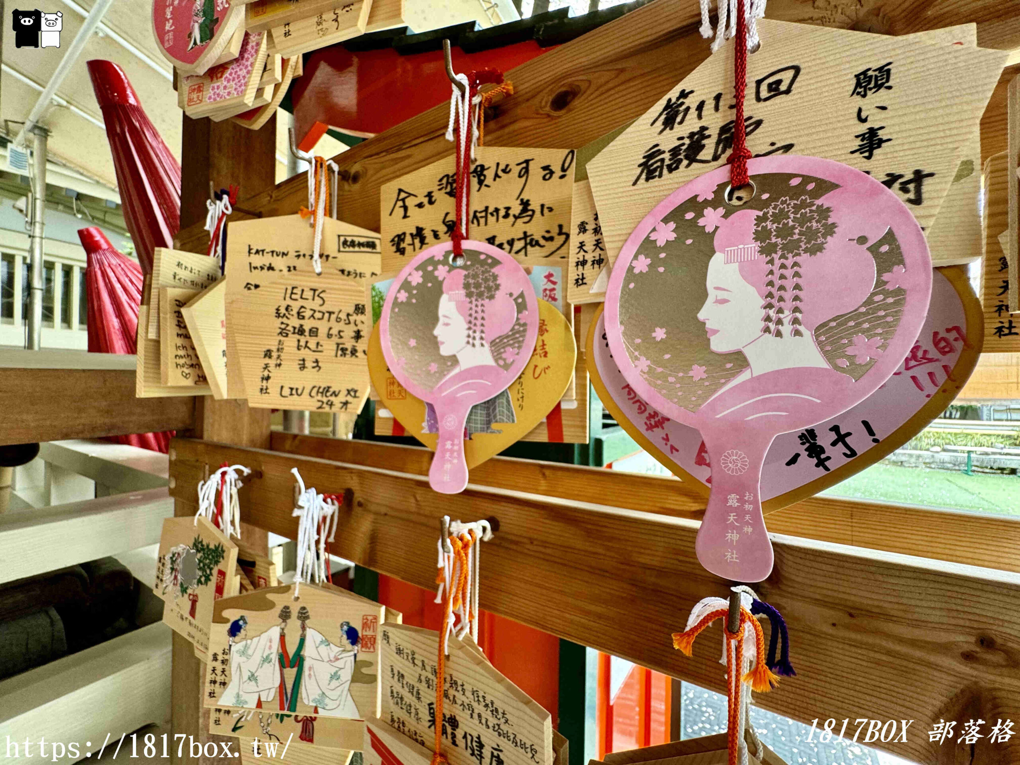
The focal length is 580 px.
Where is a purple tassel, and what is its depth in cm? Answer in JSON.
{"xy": [774, 640], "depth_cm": 20.6}
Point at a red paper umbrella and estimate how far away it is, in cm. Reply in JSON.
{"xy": [114, 312], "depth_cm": 110.1}
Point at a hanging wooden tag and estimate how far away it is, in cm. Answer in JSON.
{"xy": [764, 321], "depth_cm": 19.3}
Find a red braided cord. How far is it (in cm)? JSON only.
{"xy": [463, 177], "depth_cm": 29.0}
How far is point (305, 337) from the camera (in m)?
0.365
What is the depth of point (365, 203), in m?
0.371
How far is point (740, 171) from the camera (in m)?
0.195
